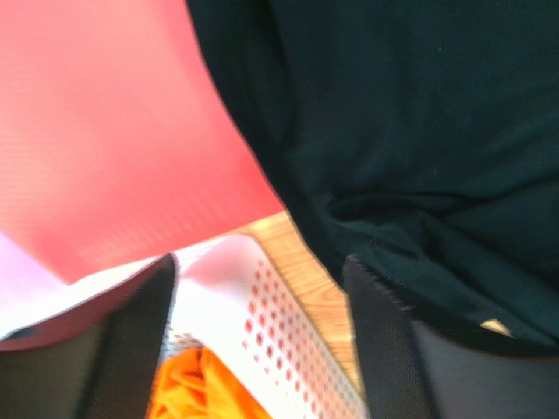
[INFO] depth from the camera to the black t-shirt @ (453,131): 17.6 centimetres
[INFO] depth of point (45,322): 7.7 centimetres
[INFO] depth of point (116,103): 21.6 centimetres
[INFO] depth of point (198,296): 17.9 centimetres
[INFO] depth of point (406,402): 8.3 centimetres
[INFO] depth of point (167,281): 12.6 centimetres
